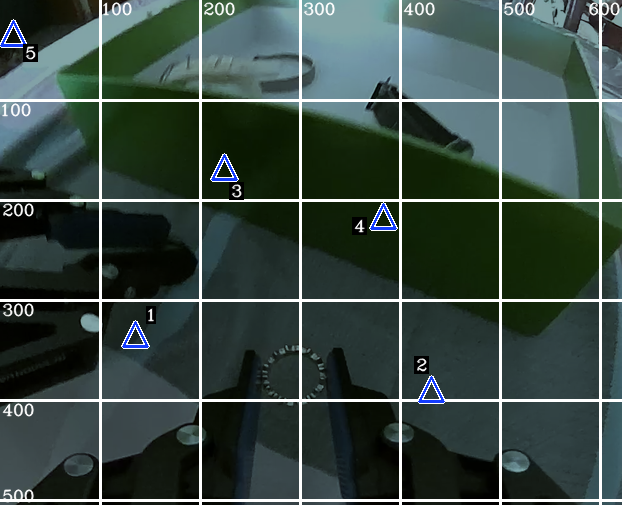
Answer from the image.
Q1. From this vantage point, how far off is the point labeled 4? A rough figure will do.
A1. 14 centimetres

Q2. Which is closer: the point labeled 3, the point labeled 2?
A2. The point labeled 2

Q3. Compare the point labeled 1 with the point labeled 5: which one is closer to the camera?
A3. The point labeled 1

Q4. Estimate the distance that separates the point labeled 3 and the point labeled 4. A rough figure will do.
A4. 7 centimetres

